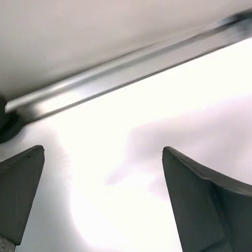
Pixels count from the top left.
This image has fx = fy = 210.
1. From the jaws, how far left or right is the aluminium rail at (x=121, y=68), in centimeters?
Probably 2.4 centimeters to the right.
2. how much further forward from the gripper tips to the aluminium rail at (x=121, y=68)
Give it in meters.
0.175 meters in the pointing direction.
